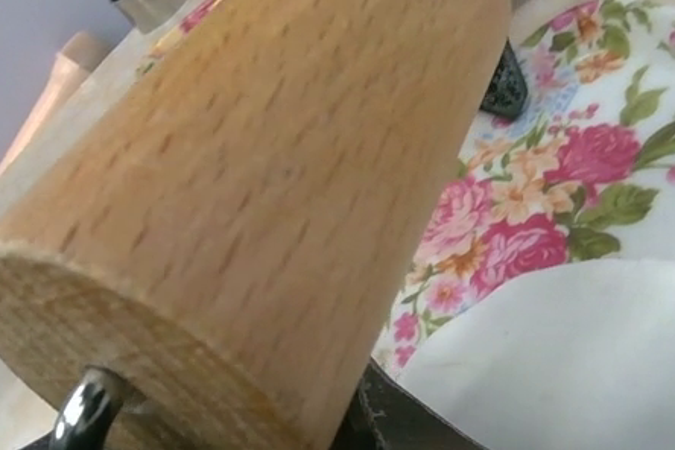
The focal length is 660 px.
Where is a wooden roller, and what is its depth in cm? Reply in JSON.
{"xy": [193, 262], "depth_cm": 7.4}
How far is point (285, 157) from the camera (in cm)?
8.6
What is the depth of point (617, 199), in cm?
18.8
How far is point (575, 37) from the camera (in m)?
0.23
